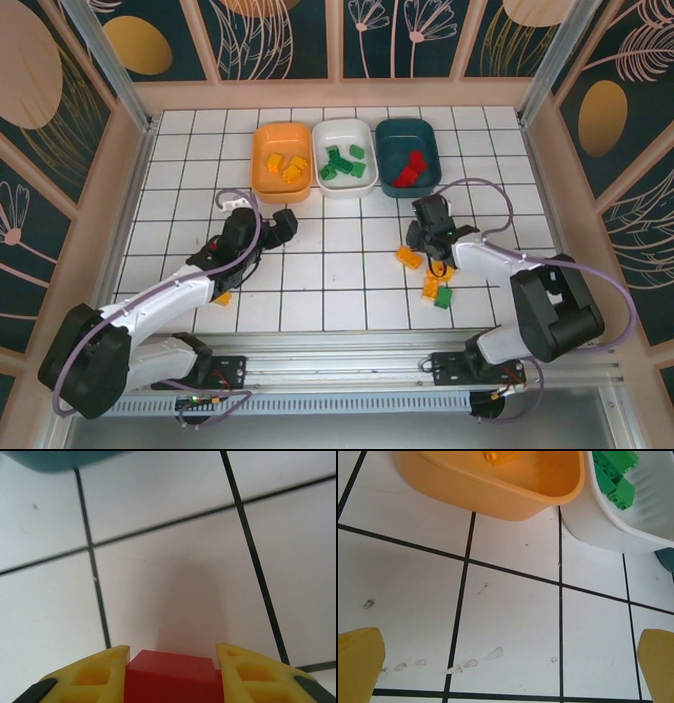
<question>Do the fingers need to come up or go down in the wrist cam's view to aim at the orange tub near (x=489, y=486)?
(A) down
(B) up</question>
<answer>(B)</answer>
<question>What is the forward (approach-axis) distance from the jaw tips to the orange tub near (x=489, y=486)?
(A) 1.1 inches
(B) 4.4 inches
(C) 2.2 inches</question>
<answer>(B)</answer>
